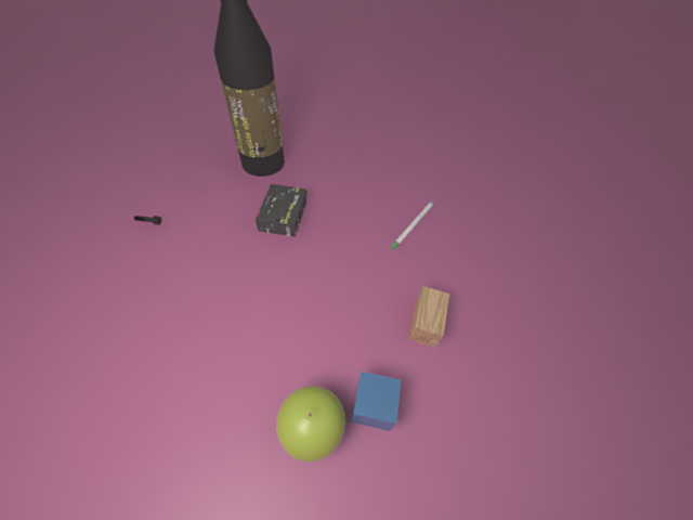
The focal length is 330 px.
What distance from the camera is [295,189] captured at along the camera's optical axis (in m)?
0.525

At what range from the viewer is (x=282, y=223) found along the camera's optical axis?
0.482 metres

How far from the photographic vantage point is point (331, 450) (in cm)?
30.6

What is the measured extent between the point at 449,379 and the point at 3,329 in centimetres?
53.1

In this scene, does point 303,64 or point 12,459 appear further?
point 303,64

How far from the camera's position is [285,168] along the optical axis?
59.5cm

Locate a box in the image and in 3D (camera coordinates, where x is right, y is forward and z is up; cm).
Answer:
(282,210), at (-9.6, 49.6, 7.3)

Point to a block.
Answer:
(429,316)

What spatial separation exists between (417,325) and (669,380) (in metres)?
0.315

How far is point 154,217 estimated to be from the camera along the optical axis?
1.624 feet

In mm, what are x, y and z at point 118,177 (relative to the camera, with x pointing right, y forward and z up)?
(-383, 560, 139)

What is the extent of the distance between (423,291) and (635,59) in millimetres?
1099

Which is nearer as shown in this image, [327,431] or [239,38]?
[327,431]

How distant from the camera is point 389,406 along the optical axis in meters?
0.328

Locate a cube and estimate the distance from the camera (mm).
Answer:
[376,401], 330 mm

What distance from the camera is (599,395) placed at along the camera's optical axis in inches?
15.19

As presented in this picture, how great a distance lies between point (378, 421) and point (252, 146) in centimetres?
43.5

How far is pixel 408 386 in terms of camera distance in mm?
381

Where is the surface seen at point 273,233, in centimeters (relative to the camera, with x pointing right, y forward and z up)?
(-11.0, 50.3, 4.0)
